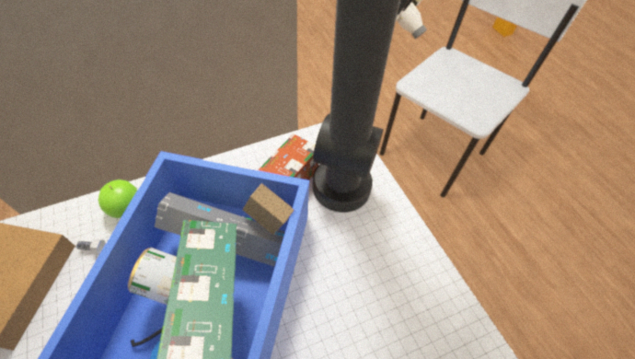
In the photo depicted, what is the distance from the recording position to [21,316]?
0.536 metres

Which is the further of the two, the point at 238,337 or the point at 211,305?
the point at 238,337

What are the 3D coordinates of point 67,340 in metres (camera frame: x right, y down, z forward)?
(-0.321, 0.206, 0.449)

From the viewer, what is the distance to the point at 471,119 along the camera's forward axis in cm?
152.9

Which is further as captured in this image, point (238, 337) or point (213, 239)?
point (238, 337)

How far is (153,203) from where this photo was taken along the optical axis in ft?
1.958

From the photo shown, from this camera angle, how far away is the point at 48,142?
3.149 ft

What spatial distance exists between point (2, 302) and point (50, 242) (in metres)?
0.105

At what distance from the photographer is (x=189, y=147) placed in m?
1.193

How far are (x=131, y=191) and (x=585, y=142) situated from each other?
2336mm

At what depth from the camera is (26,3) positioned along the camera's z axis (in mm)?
713

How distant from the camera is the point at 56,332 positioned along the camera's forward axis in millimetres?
439

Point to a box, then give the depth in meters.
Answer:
(199, 311), 0.397 meters

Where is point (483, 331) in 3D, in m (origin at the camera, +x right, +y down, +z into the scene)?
(0.258, 0.238, 0.583)

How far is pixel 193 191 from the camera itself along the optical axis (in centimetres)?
67.7

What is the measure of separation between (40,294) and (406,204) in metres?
0.649

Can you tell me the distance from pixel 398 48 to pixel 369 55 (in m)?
2.318
